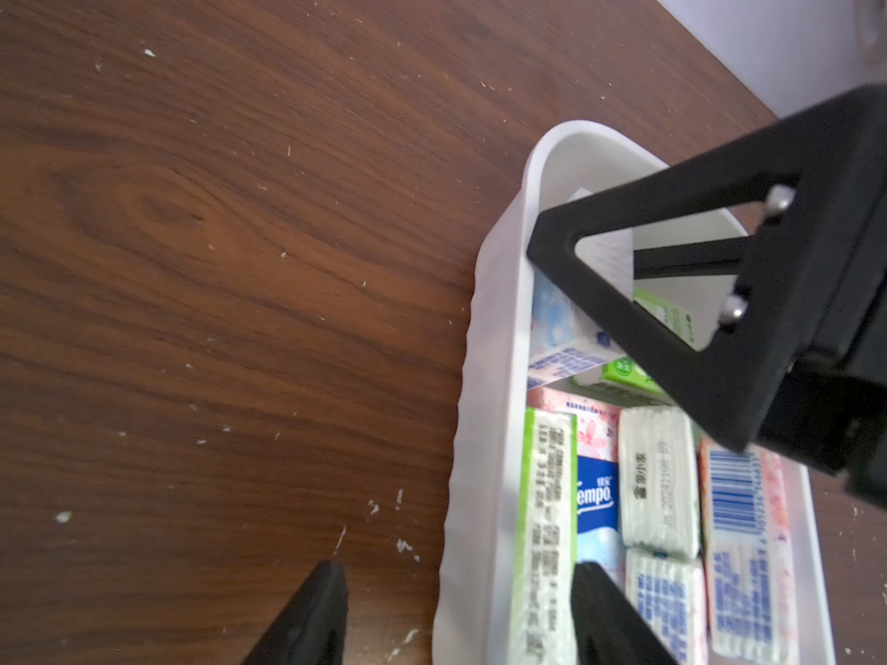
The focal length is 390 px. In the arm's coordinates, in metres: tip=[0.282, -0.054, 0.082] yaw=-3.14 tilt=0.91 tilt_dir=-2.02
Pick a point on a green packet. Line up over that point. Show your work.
Green packet: pixel (619, 380)
Where the gripper would land: (385, 539)
Gap right in the picture ~ 0.098 m
Gap up in the picture ~ 0.063 m
Picture right, in the arm's axes = (cos(yaw), sin(yaw)) = (cos(-3.14), sin(-3.14)) = (-1.000, -0.002)
Picture up, in the arm's axes = (-sin(yaw), cos(yaw)) = (0.002, -1.000)
Move = gap right * picture right + gap up * picture up = 0.098 * (-1.000, -0.002) + 0.063 * (0.002, -1.000) = (-0.098, -0.063) m
Goal = tip + move = (0.282, -0.054) + (-0.098, -0.063) = (0.184, -0.117) m
Distance to move = sqrt((-0.098)**2 + (-0.063)**2) = 0.117 m
Lined up before the move (within 0.02 m)? 0.117 >= 0.02, so no
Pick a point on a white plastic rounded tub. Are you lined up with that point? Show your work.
White plastic rounded tub: pixel (584, 155)
Where the gripper would land: (385, 539)
Gap right in the picture ~ 0.056 m
Gap up in the picture ~ 0.143 m
Picture right, in the arm's axes = (cos(yaw), sin(yaw)) = (cos(-3.14), sin(-3.14)) = (-1.000, -0.002)
Picture up, in the arm's axes = (-sin(yaw), cos(yaw)) = (0.002, -1.000)
Move = gap right * picture right + gap up * picture up = 0.056 * (-1.000, -0.002) + 0.143 * (0.002, -1.000) = (-0.056, -0.143) m
Goal = tip + move = (0.282, -0.054) + (-0.056, -0.143) = (0.226, -0.197) m
Distance to move = sqrt((-0.056)**2 + (-0.143)**2) = 0.154 m
Lined up (within 0.02 m)? 0.154 >= 0.02, so no
